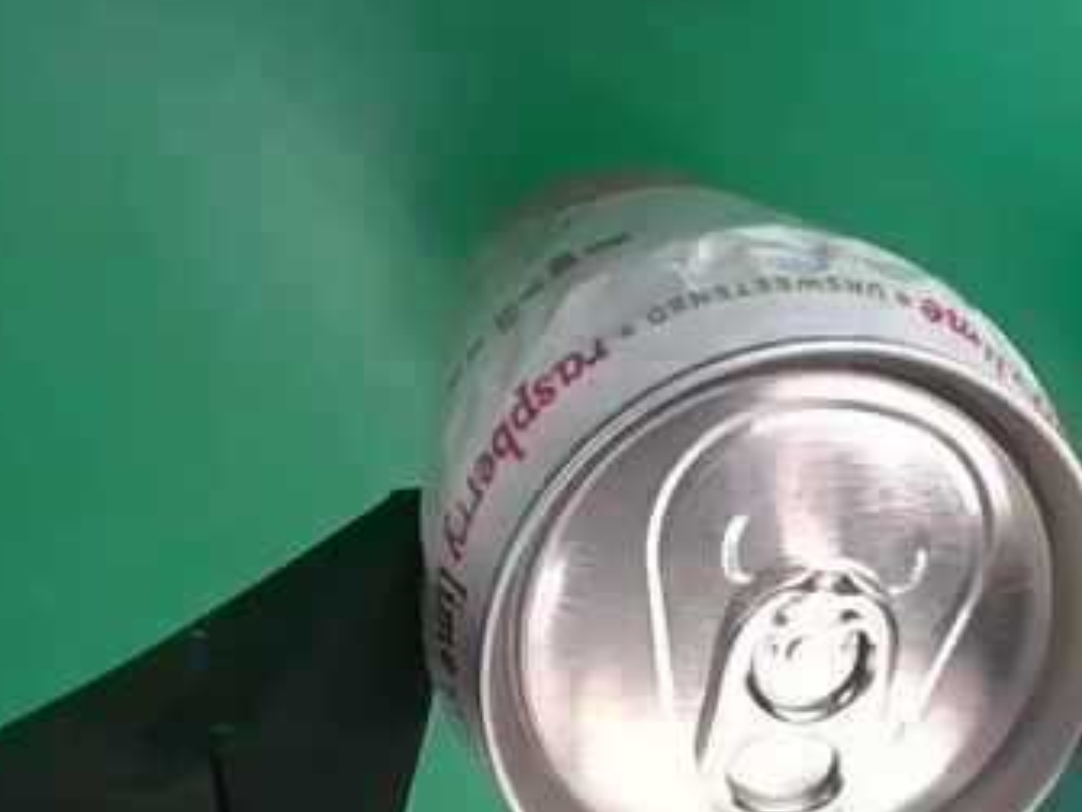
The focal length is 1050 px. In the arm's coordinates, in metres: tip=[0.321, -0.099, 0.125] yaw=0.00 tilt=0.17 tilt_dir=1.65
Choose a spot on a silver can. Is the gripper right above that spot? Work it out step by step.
Silver can: at (771, 539)
Going straight down, the gripper lands at: (767, 540)
Gap right in the image ≈ -0.001 m
Gap up in the image ≈ 0.009 m
Image right, in the arm's axes = (cos(yaw), sin(yaw)) = (cos(0.00), sin(0.00)) = (1.000, 0.000)
Image up, in the arm's axes = (-sin(yaw), cos(yaw)) = (0.000, 1.000)
Move = gap right × image right + gap up × image up = -0.001 × (1.000, 0.000) + 0.009 × (0.000, 1.000) = (-0.001, 0.009) m
New position = tip + move = (0.321, -0.099) + (-0.001, 0.009) = (0.320, -0.090) m
Length of the move = √((-0.001)² + 0.009²) = 0.009 m
Lined up (within 0.02 m)? 0.009 < 0.02, so yes
